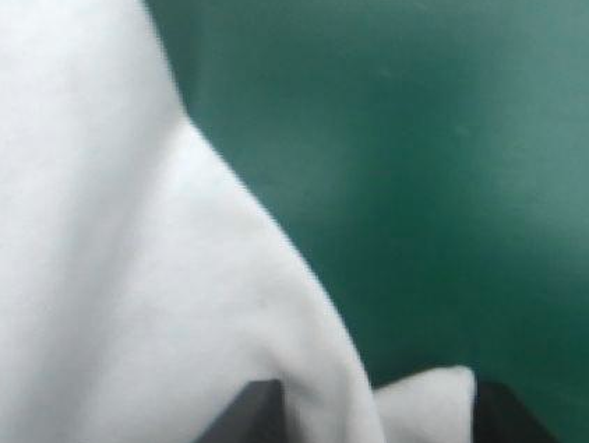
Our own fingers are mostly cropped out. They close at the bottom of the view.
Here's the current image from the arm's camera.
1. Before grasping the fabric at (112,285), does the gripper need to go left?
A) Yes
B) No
A
